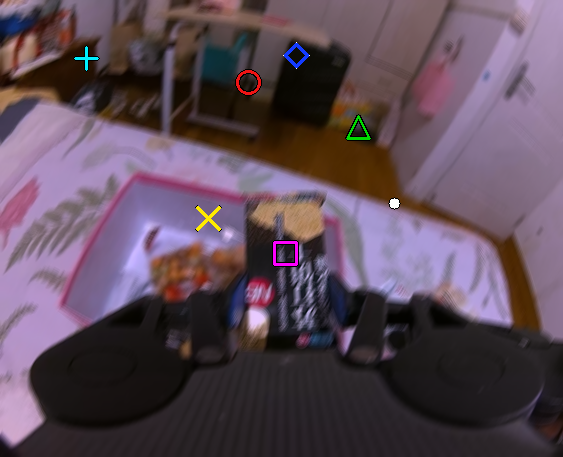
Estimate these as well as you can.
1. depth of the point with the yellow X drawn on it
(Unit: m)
0.363m
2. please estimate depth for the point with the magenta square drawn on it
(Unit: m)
0.160m
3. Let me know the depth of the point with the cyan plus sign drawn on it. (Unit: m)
0.758m
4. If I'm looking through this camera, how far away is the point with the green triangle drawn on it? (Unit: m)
1.733m
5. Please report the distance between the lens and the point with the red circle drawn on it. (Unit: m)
1.523m
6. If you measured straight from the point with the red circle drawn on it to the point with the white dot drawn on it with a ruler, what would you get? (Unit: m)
1.157m
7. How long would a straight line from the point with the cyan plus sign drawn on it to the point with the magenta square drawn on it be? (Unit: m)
1.301m
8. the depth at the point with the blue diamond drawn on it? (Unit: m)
1.252m
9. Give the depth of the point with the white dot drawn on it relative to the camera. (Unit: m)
1.346m
